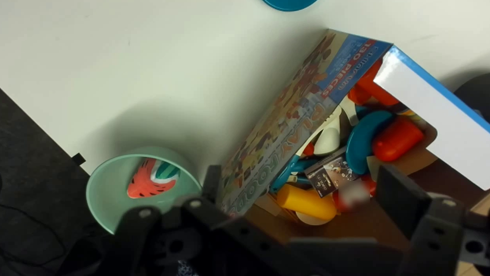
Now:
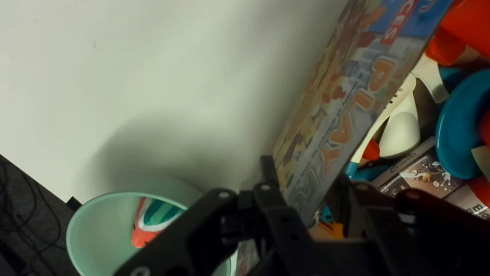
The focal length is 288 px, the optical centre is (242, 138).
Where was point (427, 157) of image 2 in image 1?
[340, 158]
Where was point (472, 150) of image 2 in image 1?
[367, 157]
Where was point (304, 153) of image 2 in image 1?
[271, 145]
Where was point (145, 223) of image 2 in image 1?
[157, 176]
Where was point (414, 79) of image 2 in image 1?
[340, 109]
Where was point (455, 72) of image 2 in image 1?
[364, 108]
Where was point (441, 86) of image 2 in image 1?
[355, 116]
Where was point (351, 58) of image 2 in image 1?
[305, 97]
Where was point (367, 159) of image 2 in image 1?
[305, 154]
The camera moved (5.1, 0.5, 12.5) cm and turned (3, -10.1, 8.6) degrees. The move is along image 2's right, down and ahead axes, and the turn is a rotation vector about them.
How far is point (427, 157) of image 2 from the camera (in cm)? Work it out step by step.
In image 1: (340, 158)
Lens distortion: small
With the camera's turn undone = (340, 158) rotated by (-3, 10.1, -8.6) degrees = (405, 155)
Shift in x = 405 - 427 = -22 px
Pixels from centre = 405 - 242 = 163 px
Depth = (focal length · move right - pixels from centre · move ahead) / shift = (288 · 5.1 - 163 · 12.5) / (-22) = (1468.8 - 2037.5) / (-22) = -568.7 / (-22) = 25.9 cm
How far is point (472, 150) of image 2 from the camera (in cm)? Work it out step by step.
In image 1: (367, 157)
Lens distortion: small
With the camera's turn undone = (367, 157) rotated by (-3, 10.1, -8.6) degrees = (436, 150)
Shift in x = 436 - 472 = -36 px
Pixels from centre = 436 - 242 = 194 px
Depth = (focal length · move right - pixels from centre · move ahead) / shift = (288 · 5.1 - 194 · 12.5) / (-36) = (1468.8 - 2425) / (-36) = -956.2 / (-36) = 26.6 cm
